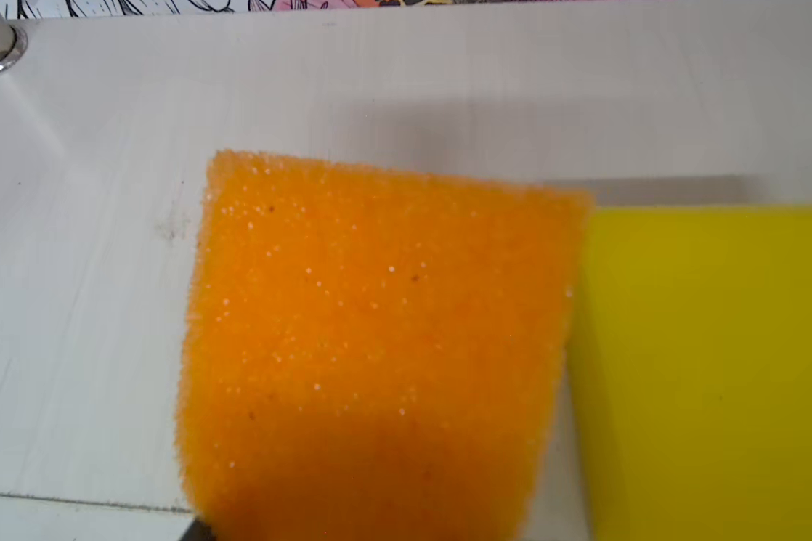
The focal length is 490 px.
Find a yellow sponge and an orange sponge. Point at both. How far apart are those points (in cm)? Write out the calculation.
Yellow sponge: at (760, 446), depth ≈ 11.9 cm
Orange sponge: at (378, 313), depth ≈ 8.3 cm
Offset across the image ≈ 10.2 cm
Depth offset = 11.9 - 8.3 = 3.6 cm
Distance = √(offset across the image² + depth offset²) = √(10.2² + 3.6²) = 10.8 cm
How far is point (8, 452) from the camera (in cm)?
16.0
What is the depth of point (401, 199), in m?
0.09
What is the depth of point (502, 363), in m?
0.08
